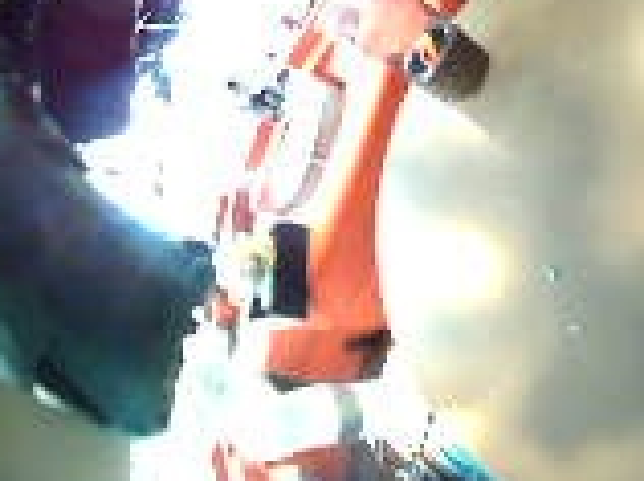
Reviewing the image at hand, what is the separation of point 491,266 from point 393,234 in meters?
0.23

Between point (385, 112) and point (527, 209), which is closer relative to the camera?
point (527, 209)

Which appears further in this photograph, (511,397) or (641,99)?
(511,397)

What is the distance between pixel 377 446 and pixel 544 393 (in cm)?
41.6

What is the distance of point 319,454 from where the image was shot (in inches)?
69.79

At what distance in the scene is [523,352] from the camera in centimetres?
28.0

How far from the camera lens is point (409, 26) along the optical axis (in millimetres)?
359

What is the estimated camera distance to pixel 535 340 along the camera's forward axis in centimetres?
26.8

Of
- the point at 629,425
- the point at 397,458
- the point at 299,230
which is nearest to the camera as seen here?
the point at 629,425

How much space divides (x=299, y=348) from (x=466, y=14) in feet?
5.14

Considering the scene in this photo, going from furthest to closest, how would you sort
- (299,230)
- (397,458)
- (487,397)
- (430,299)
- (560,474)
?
(299,230)
(397,458)
(430,299)
(487,397)
(560,474)

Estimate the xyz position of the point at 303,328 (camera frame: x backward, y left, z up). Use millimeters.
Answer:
(-1548, 103, -423)

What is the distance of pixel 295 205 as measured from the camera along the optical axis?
2537 millimetres

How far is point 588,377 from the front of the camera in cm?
20.6

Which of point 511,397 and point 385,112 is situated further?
point 385,112

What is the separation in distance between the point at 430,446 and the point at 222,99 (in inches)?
248.23

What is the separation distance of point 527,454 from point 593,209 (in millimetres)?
290

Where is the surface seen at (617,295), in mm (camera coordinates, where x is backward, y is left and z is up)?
(-191, -263, -63)

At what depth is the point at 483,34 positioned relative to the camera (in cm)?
41.7

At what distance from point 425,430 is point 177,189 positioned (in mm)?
6293

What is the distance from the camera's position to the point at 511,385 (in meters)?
0.29

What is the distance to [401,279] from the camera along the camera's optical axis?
0.51 m

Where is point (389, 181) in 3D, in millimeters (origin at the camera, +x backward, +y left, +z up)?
(-594, -128, 117)
